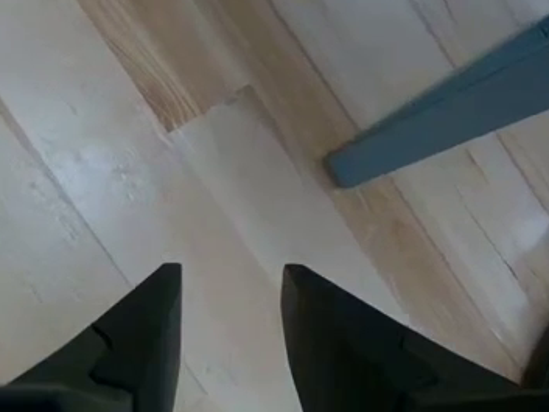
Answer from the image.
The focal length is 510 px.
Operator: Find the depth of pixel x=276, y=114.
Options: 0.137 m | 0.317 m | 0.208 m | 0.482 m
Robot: 0.208 m
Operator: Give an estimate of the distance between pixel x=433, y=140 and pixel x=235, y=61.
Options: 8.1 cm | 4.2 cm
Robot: 8.1 cm
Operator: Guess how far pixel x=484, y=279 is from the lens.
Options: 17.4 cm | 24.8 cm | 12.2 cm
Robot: 24.8 cm
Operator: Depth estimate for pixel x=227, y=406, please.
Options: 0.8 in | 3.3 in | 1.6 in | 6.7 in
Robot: 6.7 in
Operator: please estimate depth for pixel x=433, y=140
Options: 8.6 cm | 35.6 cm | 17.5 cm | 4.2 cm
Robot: 17.5 cm
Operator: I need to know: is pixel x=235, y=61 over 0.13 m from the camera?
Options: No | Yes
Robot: Yes
